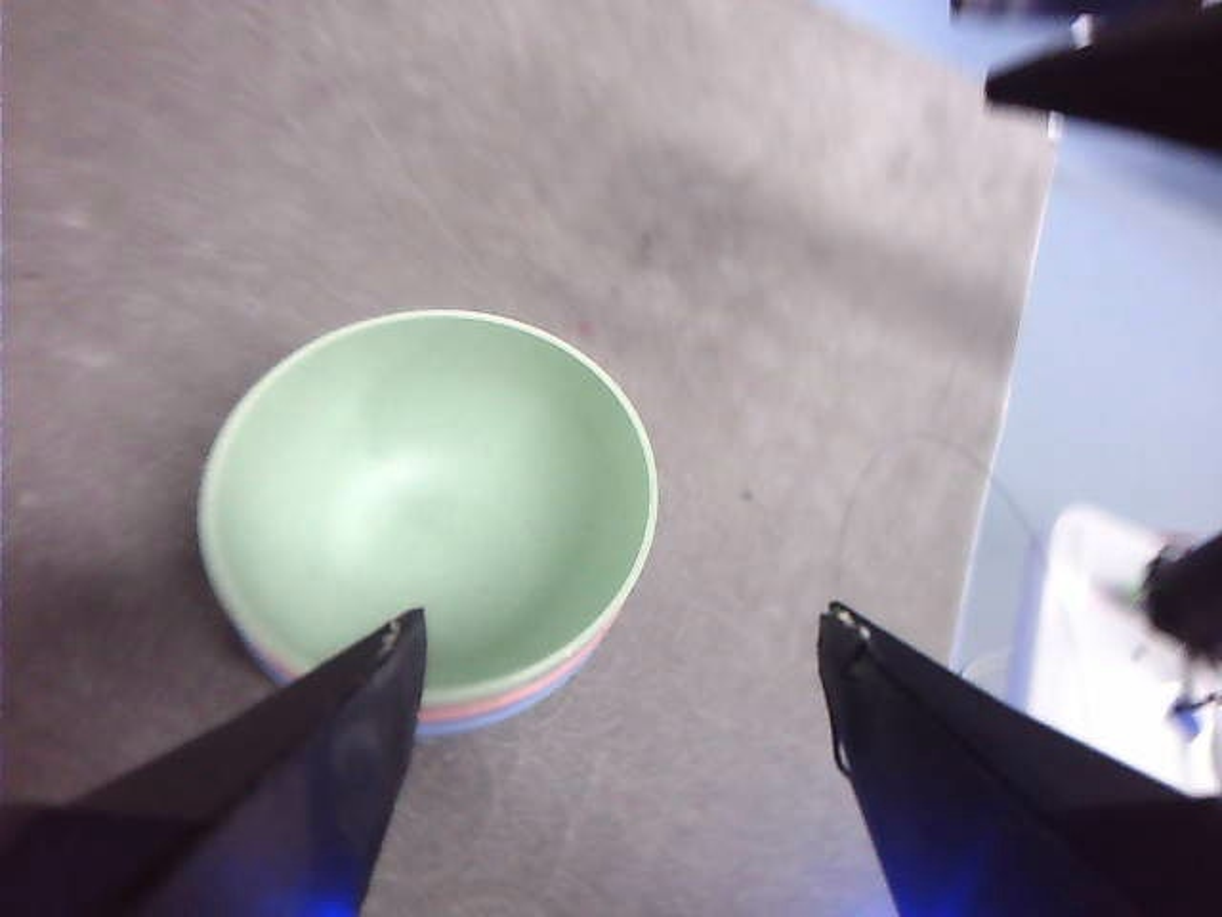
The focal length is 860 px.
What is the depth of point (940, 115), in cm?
70.8
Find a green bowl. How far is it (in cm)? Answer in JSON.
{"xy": [447, 463], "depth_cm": 39.3}
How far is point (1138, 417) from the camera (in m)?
0.57
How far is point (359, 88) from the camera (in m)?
0.56
